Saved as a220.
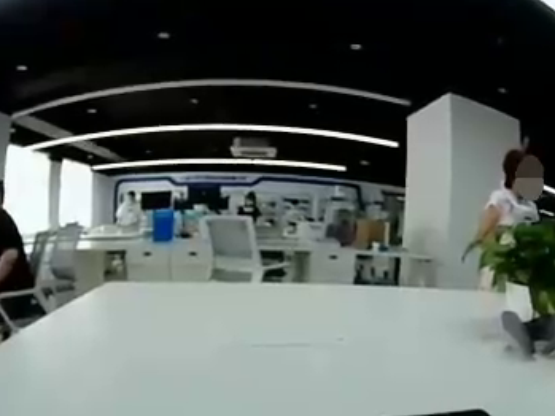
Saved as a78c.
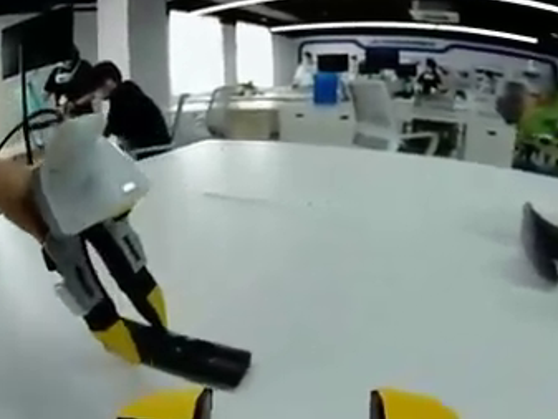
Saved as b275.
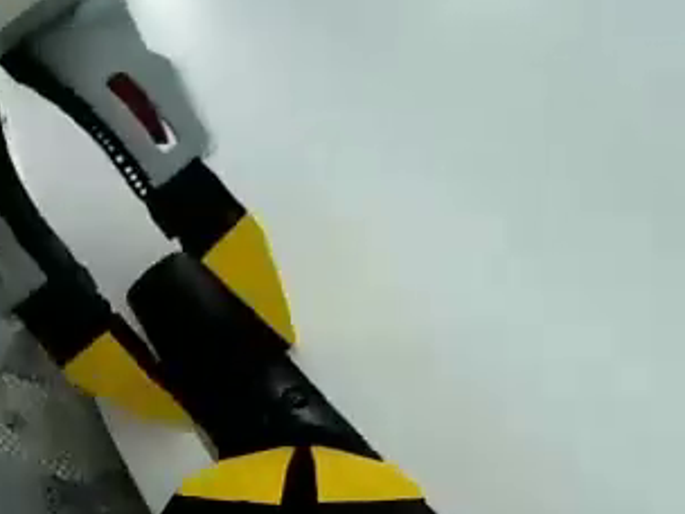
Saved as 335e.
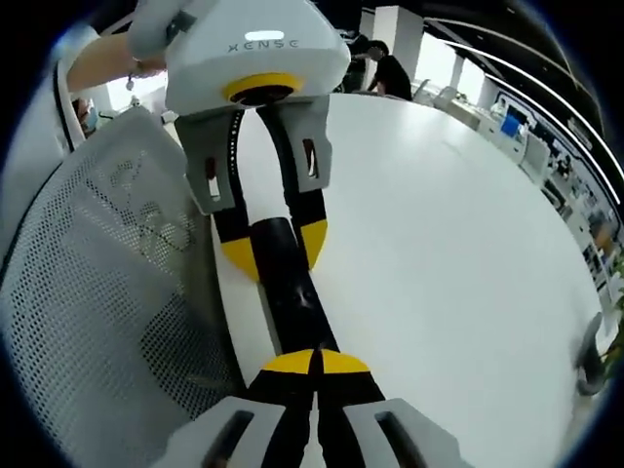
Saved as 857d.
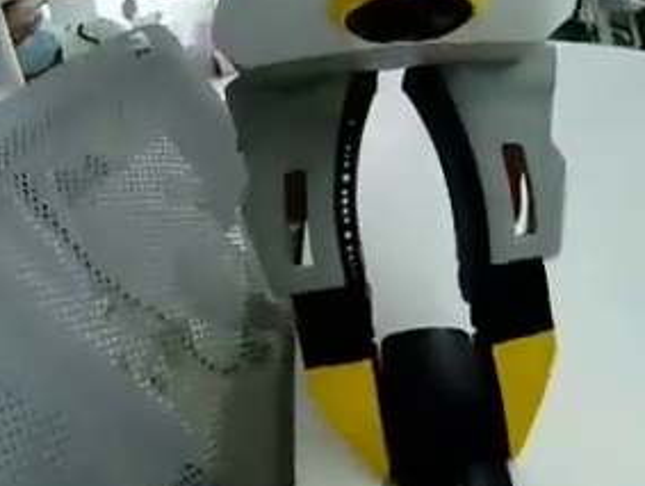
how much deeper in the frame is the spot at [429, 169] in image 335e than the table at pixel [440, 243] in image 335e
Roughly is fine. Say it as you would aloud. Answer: Ten centimetres
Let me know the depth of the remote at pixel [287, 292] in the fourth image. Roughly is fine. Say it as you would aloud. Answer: Fifteen centimetres
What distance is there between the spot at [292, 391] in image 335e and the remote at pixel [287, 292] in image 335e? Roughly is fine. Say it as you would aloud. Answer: Nine centimetres
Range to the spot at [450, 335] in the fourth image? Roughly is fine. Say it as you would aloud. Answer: Fourteen centimetres
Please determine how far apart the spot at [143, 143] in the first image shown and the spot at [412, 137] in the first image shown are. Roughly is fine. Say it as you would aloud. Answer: Four hundred centimetres
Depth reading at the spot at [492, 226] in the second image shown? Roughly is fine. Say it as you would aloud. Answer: Fifty-three centimetres
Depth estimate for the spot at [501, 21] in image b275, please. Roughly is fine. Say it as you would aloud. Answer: Twenty-six centimetres
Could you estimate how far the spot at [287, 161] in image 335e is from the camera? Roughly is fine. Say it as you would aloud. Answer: Twelve centimetres
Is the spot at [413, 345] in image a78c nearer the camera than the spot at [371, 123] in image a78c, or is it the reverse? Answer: The spot at [413, 345] in image a78c
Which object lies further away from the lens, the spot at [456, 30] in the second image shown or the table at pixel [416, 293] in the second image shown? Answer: The spot at [456, 30] in the second image shown
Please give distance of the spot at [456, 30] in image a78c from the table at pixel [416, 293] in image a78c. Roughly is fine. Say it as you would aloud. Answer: Five hundred seventy-one centimetres
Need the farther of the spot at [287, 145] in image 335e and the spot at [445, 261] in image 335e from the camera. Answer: The spot at [445, 261] in image 335e
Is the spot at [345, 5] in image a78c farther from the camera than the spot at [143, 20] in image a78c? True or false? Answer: True
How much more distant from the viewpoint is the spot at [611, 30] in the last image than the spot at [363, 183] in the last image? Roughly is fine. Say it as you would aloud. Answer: One hundred fifty-one centimetres
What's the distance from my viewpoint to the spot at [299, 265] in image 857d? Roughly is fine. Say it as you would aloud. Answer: Fourteen centimetres
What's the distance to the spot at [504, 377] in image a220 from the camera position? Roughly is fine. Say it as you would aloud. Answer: Forty-two centimetres
